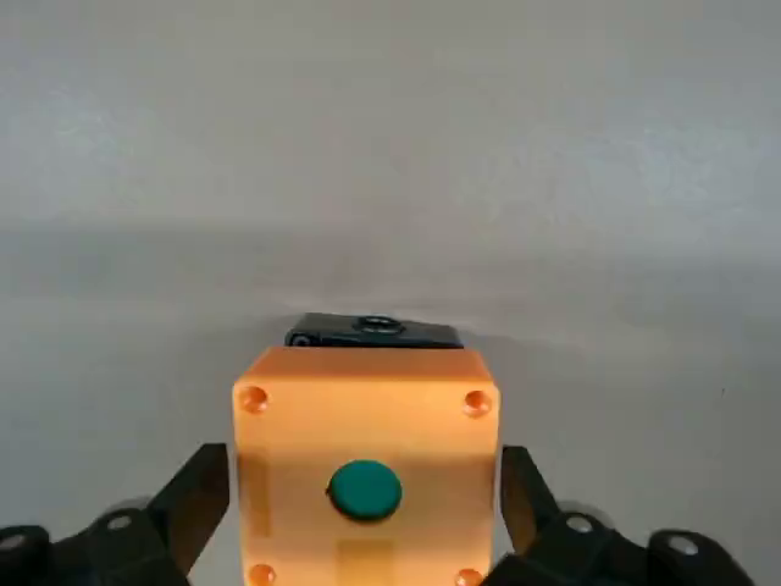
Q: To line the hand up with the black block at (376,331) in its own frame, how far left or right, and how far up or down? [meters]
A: 0.001 m right, then 0.033 m up.
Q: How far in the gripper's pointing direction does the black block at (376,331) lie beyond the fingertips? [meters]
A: 0.038 m forward.
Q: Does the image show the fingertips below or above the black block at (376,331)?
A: Below.
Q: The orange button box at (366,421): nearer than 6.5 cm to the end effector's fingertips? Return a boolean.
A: true
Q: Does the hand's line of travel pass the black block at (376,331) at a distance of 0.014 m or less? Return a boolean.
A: false
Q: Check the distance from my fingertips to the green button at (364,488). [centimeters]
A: 1.9 cm.
